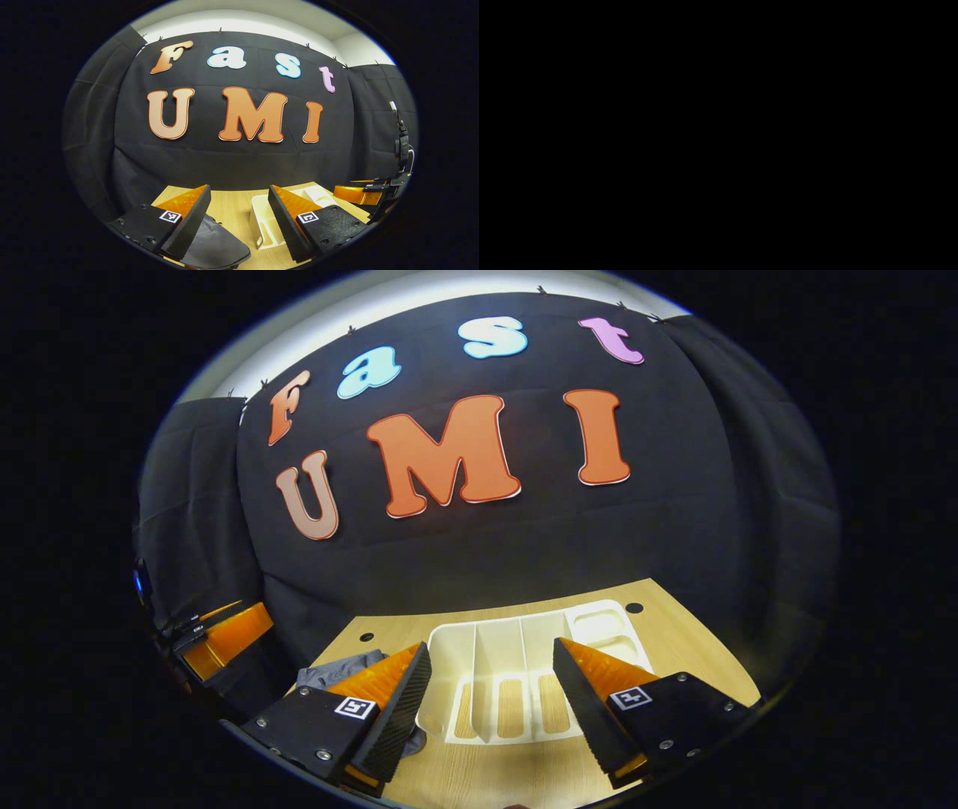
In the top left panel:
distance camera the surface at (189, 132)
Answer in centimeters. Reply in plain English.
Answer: The camera is 63.3 centimeters from the surface at (189, 132).
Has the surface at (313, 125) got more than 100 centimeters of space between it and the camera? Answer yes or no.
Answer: no
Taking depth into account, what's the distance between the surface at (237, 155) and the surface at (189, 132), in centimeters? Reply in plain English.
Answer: They're about 31.8 centimeters apart.
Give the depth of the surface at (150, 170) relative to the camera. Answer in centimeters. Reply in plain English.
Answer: Roughly 66.1 centimeters from the viewpoint.
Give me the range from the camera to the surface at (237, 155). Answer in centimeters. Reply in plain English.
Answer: Estimated at 69.8 centimeters.
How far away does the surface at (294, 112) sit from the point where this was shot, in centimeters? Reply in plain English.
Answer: Looks like 69.2 centimeters.
